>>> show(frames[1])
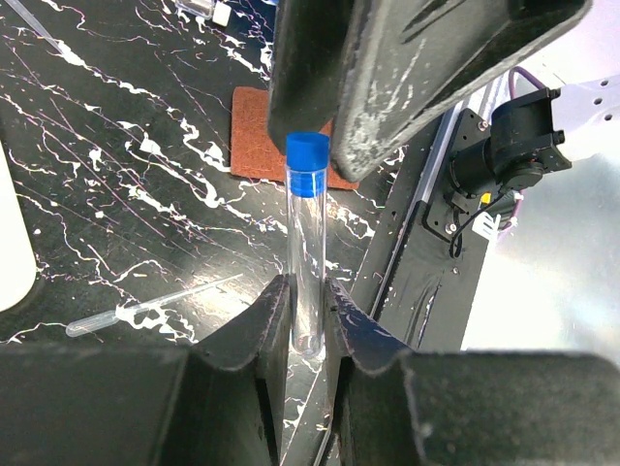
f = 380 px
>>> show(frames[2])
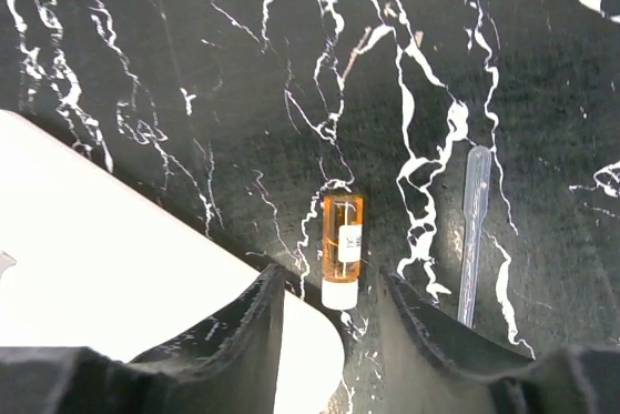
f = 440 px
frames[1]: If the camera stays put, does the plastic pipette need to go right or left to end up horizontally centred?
Right
